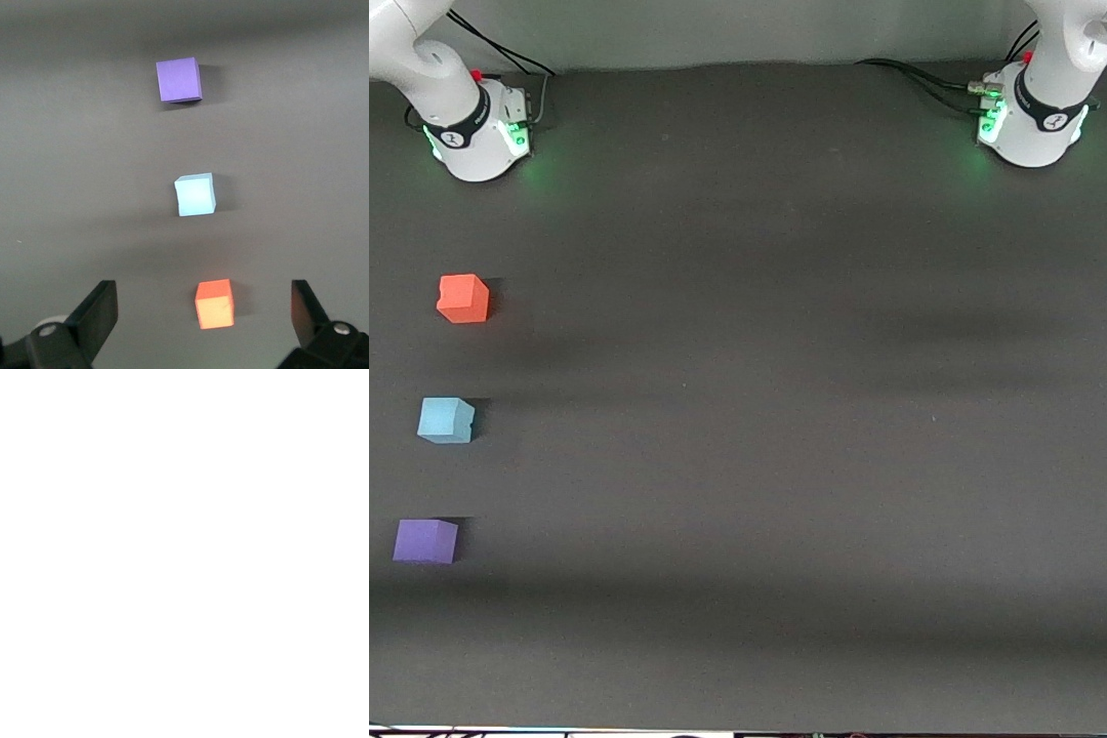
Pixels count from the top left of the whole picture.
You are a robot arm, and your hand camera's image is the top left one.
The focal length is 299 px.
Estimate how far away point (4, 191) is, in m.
0.585
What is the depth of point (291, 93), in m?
0.522
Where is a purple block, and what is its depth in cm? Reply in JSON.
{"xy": [179, 80], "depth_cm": 46.5}
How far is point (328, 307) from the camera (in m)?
0.601
